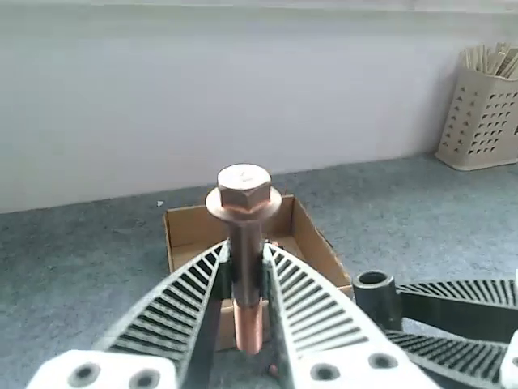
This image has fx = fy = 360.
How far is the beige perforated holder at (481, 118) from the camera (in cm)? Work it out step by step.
Physical span ≈ 16.0 cm
Edge pixels: (473, 169), (494, 76)
Span in pixels = √((494 − 473)² + (169 − 76)²) = 95 px
Distance from the camera = focal length × physical span / span in pixels = 360 × 16.0 / 95 = 60.6 cm
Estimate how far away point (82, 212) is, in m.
0.469
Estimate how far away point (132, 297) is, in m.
0.360
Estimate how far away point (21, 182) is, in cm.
44.9
